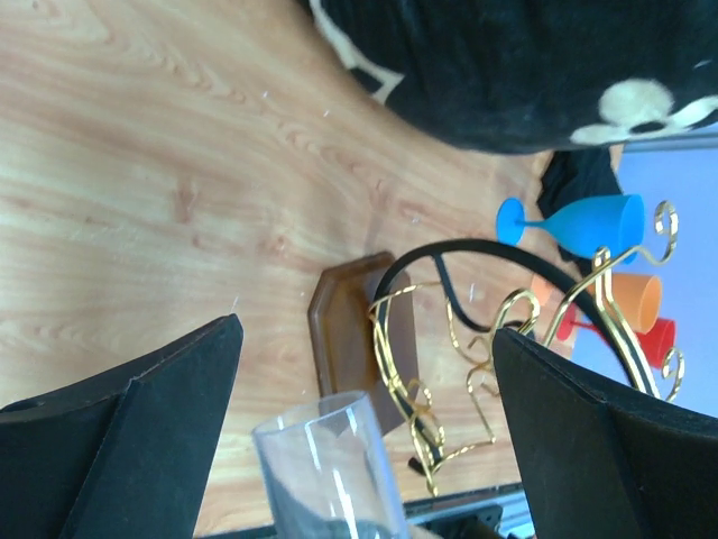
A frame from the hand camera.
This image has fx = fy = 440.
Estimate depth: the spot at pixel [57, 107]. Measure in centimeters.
That's 28.5 centimeters.
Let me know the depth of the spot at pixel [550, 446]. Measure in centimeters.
Somewhere near 10.0 centimeters.
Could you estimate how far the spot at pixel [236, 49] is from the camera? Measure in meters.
That's 0.354 meters.
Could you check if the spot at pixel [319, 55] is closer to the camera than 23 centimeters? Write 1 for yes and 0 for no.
0
